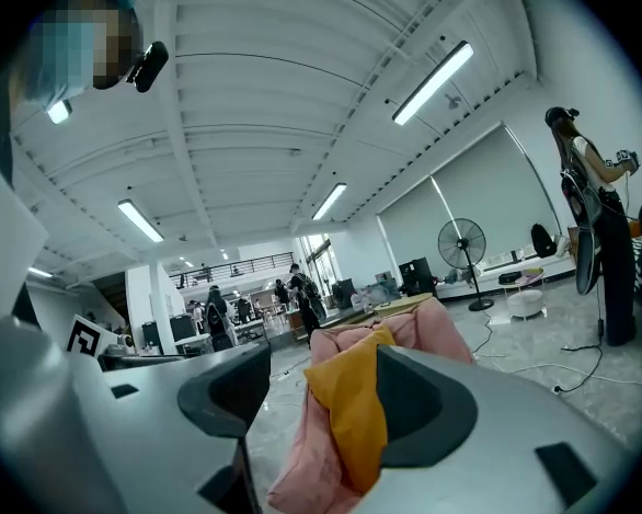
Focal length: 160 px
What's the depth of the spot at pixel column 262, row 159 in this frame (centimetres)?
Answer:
Approximately 200 cm
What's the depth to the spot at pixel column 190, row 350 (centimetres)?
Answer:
Approximately 265 cm
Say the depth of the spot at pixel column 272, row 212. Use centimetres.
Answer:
Approximately 340 cm
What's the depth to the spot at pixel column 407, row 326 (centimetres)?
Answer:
Approximately 65 cm
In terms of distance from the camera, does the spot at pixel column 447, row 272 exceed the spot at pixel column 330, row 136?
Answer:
Yes
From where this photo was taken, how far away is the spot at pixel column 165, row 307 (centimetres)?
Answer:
Approximately 273 cm
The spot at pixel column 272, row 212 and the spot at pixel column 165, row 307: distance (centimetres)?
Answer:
Approximately 323 cm
